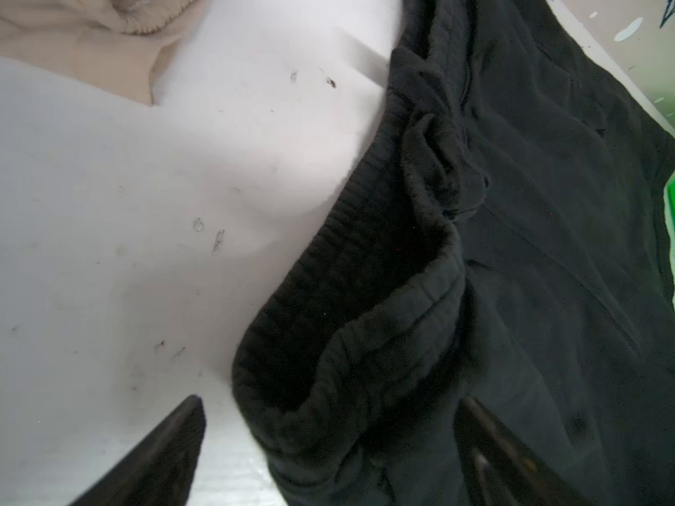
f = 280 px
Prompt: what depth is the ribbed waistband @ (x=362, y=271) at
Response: It's 14.4 centimeters away.

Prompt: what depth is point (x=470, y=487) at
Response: It's 8.9 centimeters away.

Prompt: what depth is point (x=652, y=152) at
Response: It's 35.3 centimeters away.

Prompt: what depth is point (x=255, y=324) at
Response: It's 12.3 centimeters away.

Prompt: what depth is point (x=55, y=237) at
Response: It's 9.9 centimeters away.

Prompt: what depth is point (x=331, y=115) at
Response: It's 16.3 centimeters away.

